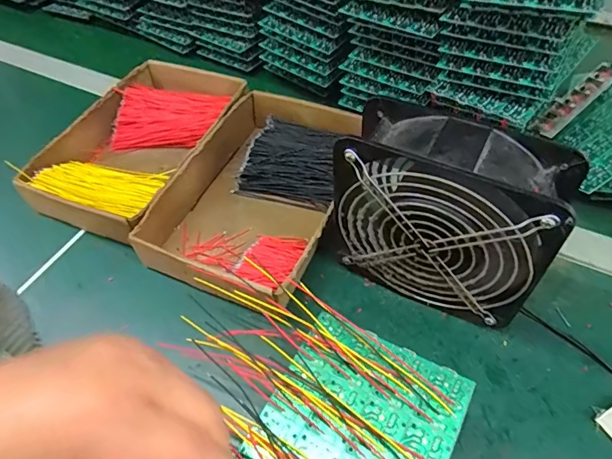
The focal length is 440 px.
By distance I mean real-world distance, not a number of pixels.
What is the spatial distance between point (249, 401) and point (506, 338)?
0.215 metres

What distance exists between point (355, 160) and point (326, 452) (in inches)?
7.00

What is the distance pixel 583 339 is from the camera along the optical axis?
1.145 ft

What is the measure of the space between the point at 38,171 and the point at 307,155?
274 mm

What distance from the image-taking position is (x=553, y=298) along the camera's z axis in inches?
14.75

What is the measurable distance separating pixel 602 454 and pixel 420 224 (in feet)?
0.651

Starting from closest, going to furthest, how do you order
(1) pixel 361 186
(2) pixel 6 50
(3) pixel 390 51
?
(1) pixel 361 186 < (3) pixel 390 51 < (2) pixel 6 50

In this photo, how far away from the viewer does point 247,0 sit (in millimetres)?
560

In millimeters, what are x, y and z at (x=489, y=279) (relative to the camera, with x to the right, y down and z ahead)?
(130, 35, 312)

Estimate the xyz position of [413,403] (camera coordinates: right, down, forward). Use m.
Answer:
(0.063, 0.102, 0.258)

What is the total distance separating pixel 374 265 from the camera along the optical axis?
365 millimetres

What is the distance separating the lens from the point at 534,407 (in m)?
0.321

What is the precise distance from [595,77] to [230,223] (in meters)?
0.452

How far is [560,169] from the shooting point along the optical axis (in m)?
0.278

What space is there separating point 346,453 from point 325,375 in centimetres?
4.5

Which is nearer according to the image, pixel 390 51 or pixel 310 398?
pixel 310 398

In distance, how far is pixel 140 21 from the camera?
0.684 meters

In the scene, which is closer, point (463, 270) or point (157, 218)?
point (463, 270)

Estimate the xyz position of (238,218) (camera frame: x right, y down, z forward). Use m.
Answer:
(-0.068, -0.011, 0.444)

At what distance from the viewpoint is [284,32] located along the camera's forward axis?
53.7cm

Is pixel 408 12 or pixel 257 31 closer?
pixel 408 12

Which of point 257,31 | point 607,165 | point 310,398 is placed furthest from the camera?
point 257,31

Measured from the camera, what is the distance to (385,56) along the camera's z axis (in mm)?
491
